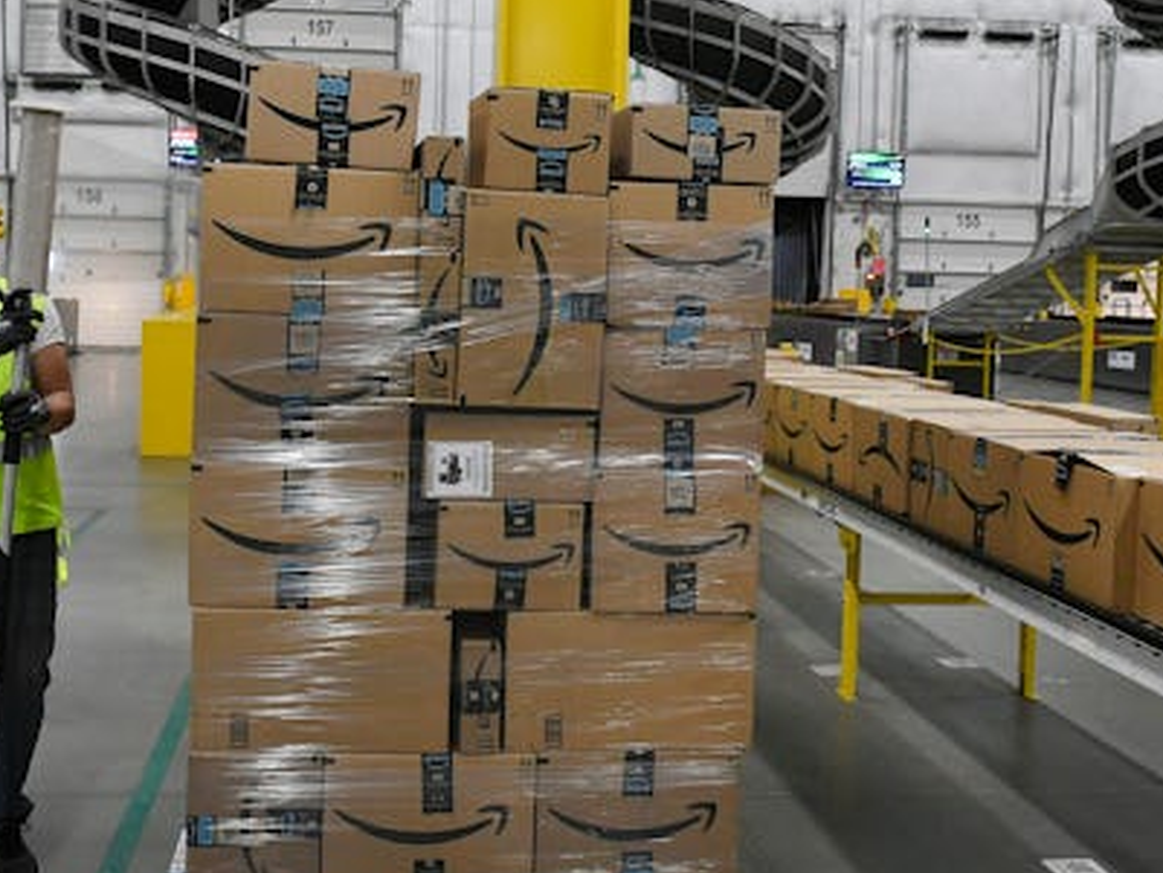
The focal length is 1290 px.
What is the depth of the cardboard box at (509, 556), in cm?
315.2
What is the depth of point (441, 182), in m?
3.248
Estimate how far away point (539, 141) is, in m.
3.217
